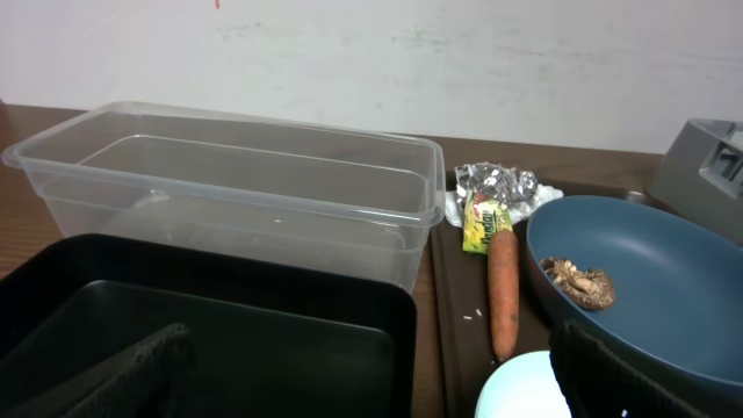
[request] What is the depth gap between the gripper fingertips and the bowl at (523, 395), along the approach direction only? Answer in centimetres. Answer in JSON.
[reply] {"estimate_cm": 7.6}
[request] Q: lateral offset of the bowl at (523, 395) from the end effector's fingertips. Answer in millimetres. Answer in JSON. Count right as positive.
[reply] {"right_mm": 86}
